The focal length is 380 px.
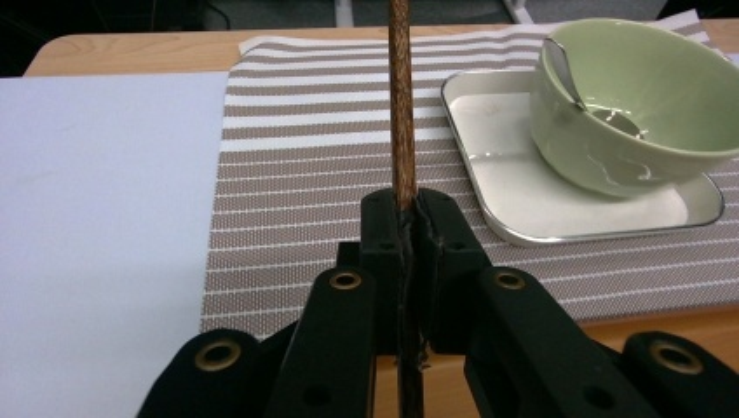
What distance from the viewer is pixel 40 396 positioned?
164 mm

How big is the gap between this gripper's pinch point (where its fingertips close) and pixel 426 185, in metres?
0.14

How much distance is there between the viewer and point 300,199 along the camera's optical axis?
0.762ft

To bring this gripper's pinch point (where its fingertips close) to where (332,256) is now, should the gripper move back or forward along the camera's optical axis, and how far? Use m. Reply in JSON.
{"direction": "forward", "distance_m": 0.097}

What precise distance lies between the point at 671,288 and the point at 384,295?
0.688 ft

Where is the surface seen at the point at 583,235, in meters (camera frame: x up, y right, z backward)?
(-0.015, 0.121, -0.213)

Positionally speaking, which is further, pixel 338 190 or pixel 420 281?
pixel 338 190

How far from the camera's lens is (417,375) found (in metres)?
0.09

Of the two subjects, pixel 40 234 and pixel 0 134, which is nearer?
pixel 40 234

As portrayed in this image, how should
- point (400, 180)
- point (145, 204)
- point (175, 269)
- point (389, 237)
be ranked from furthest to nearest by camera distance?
point (145, 204)
point (175, 269)
point (400, 180)
point (389, 237)

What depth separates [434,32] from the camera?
1.238 ft

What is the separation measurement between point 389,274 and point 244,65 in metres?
0.29

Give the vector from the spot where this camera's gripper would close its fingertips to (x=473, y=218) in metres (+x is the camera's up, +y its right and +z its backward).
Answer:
(0.002, 0.053, -0.116)

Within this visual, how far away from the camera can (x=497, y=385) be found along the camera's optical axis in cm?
6.8

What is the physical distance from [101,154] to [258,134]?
102 millimetres

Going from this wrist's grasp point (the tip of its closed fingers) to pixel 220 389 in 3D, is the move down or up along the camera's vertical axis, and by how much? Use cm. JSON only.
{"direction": "down", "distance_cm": 1.8}

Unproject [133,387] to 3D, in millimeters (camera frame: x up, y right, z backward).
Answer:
(-80, -106, -168)

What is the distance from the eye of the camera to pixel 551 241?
20.6 cm

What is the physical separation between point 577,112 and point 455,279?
6.16 inches

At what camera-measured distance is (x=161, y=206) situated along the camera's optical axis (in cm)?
22.5

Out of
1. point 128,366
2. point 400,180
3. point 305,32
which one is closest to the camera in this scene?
point 400,180

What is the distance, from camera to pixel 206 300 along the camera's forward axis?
0.19 m

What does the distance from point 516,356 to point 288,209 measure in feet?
0.61

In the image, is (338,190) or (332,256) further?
(338,190)

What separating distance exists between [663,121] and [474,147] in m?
0.12

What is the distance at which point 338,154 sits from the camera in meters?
0.26

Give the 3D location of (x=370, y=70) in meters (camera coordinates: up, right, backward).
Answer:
(0.115, 0.000, -0.314)
